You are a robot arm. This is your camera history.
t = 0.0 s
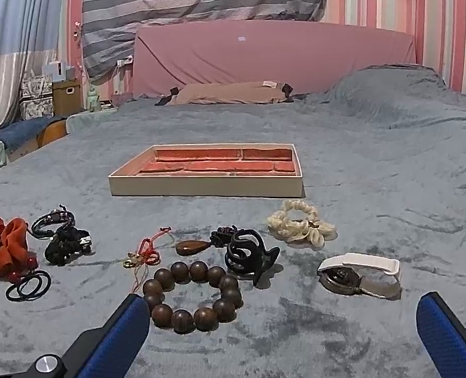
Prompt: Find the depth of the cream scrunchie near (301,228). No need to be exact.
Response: Seen from the camera, the cream scrunchie near (301,228) lies at a depth of 37 cm.

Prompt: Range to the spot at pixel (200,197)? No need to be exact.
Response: The spot at pixel (200,197) is at a depth of 52 cm.

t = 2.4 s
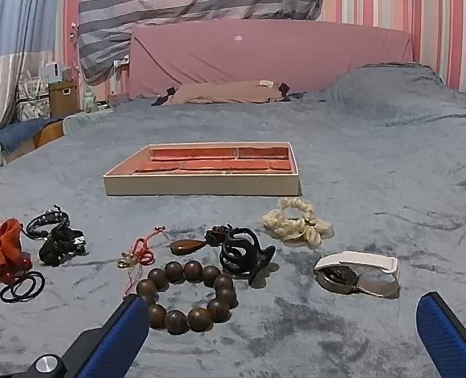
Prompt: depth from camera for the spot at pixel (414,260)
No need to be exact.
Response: The distance from the camera to the spot at pixel (414,260) comes out to 32 cm.

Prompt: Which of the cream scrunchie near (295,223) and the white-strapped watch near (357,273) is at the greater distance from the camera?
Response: Seen from the camera, of the cream scrunchie near (295,223) and the white-strapped watch near (357,273) the further one is the cream scrunchie.

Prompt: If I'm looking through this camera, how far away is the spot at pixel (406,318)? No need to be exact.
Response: In camera coordinates, the spot at pixel (406,318) has a depth of 24 cm.

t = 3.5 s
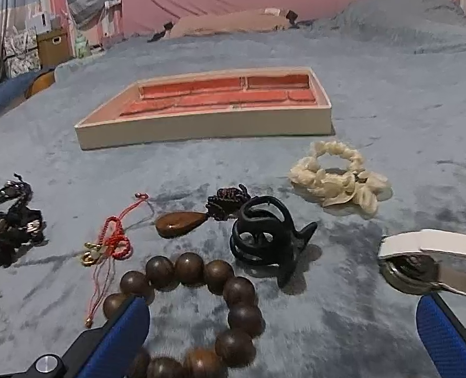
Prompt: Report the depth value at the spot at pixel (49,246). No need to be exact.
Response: The z-distance from the camera to the spot at pixel (49,246) is 24 cm.

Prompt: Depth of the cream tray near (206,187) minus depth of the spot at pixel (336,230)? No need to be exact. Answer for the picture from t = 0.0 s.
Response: Measured from the camera, the cream tray near (206,187) sits behind the spot at pixel (336,230) by 12 cm.

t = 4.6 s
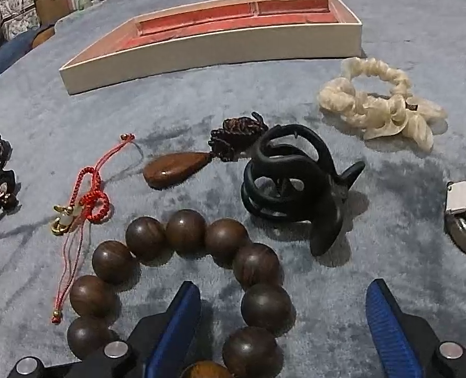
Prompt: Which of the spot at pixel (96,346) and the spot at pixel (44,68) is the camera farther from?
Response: Given the spot at pixel (96,346) and the spot at pixel (44,68), the farther one from the lens is the spot at pixel (44,68).

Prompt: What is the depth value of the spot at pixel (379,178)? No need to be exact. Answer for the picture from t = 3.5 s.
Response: Looking through the camera, the spot at pixel (379,178) is about 26 cm away.

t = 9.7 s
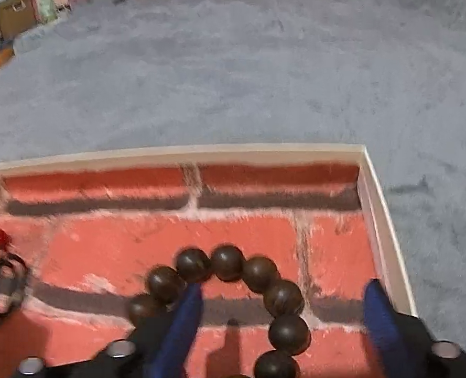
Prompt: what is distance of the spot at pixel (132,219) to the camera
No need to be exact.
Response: From the lens, the spot at pixel (132,219) is about 22 cm away.

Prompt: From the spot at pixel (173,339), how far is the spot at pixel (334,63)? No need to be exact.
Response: The estimated distance from the spot at pixel (334,63) to the spot at pixel (173,339) is 41 cm.

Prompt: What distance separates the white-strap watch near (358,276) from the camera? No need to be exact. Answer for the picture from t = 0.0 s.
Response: The photo places the white-strap watch near (358,276) at a depth of 31 cm.

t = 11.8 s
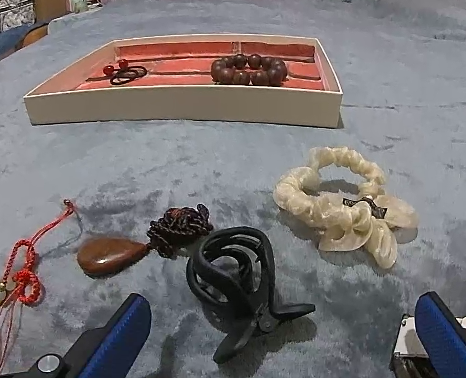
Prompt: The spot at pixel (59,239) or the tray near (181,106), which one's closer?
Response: In this photo, of the tray near (181,106) and the spot at pixel (59,239), the one closer to the camera is the spot at pixel (59,239).

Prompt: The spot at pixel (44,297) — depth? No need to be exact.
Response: Judging by eye, the spot at pixel (44,297) is 14 cm from the camera.

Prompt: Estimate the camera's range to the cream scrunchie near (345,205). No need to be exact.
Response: The camera is separated from the cream scrunchie near (345,205) by 16 cm.

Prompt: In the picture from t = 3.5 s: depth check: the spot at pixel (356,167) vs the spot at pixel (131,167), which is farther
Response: Between the spot at pixel (131,167) and the spot at pixel (356,167), the one that lies farther from the camera is the spot at pixel (131,167).

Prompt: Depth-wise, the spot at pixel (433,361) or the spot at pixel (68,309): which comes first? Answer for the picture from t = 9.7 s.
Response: The spot at pixel (433,361) and the spot at pixel (68,309) differ in depth, and the closer of them is the spot at pixel (433,361).

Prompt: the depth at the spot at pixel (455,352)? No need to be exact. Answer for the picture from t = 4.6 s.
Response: The spot at pixel (455,352) has a depth from the camera of 6 cm.

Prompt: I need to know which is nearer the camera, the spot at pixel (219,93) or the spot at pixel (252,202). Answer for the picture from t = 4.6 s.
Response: From the camera's viewpoint, the closer of the spot at pixel (219,93) and the spot at pixel (252,202) is the spot at pixel (252,202).

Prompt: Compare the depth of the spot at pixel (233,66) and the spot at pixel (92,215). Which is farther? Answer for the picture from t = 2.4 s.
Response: Of the spot at pixel (233,66) and the spot at pixel (92,215), the one sitting further away is the spot at pixel (233,66).

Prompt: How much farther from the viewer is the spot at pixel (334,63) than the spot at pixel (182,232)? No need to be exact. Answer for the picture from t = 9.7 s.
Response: Compared with the spot at pixel (182,232), the spot at pixel (334,63) is farther from the lens by 19 cm.

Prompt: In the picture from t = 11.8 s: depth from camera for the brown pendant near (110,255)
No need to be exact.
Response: Relative to the camera, the brown pendant near (110,255) sits at a depth of 16 cm.

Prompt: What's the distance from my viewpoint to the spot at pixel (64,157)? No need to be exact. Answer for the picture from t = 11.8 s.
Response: The depth at the spot at pixel (64,157) is 25 cm.

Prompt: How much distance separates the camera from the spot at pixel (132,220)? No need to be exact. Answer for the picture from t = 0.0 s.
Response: Relative to the camera, the spot at pixel (132,220) sits at a depth of 45 cm.

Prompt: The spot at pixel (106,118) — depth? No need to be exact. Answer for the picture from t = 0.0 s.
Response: Seen from the camera, the spot at pixel (106,118) lies at a depth of 144 cm.

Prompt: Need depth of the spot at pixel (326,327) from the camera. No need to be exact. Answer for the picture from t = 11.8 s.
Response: The distance between the lens and the spot at pixel (326,327) is 13 cm.

